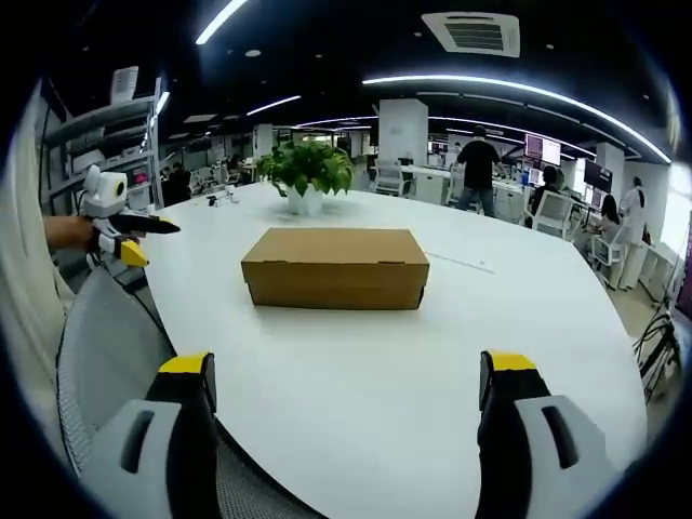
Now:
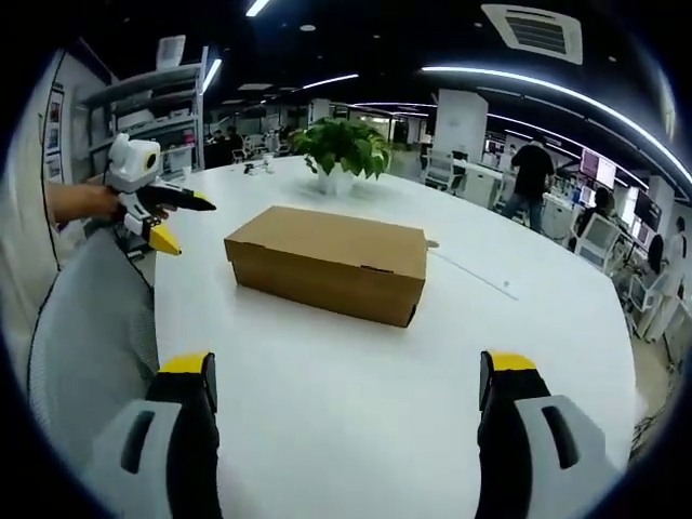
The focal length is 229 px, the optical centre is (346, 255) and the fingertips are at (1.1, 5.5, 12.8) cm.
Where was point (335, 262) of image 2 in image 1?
[351, 263]
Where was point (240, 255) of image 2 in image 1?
[258, 274]
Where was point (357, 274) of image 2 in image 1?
[370, 270]
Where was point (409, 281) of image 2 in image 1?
[417, 268]
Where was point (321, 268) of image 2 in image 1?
[337, 272]
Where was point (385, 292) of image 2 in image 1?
[397, 281]
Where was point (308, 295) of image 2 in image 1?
[322, 300]
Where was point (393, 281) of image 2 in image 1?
[403, 271]
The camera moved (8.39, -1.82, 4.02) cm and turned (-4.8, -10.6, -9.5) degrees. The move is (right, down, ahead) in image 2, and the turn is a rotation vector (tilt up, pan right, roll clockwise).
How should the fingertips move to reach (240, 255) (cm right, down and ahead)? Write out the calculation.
In image 1: (258, 274)
Lens distortion: small
Without the rotation = (258, 274) rotated by (4.8, 10.6, 9.5) degrees = (304, 244)
Disparity in x = 304 - 240 = 64 px
Pixels from centre = 304 - 346 = -42 px
Depth = (focal length * move right - pixels from centre * move ahead) / disparity = (229 * 8.39 - (-42) * 4.02) / 64 = (1921.31 - (-168.84)) / 64 = 2090.15 / 64 = 32.7 cm
Right of the camera: about -16.4 cm
Down from the camera: about 0.0 cm
Offset = (right, down, depth) - fingertips = (-16.4, 0.0, 32.7) - (1.1, 5.5, 12.8) = (-17.5, -5.5, 19.9) cm
Would the fingertips close on that exact spot? no
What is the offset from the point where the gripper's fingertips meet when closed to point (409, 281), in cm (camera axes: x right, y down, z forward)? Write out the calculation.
In image 1: (417, 268)
Lens distortion: small
Without the rotation = (417, 268) rotated by (4.8, 10.6, 9.5) degrees = (464, 265)
Disparity in x = 464 - 409 = 55 px
Pixels from centre = 464 - 346 = 118 px
Depth = (focal length * move right - pixels from centre * move ahead) / disparity = (229 * 8.39 - 118 * 4.02) / 55 = (1921.31 - 474.36) / 55 = 1446.95 / 55 = 26.3 cm
Right of the camera: about 7.5 cm
Down from the camera: about 3.1 cm
Offset = (right, down, depth) - fingertips = (7.5, 3.1, 26.3) - (1.1, 5.5, 12.8) = (6.4, -2.4, 13.5) cm
Would the fingertips close on that exact spot? no
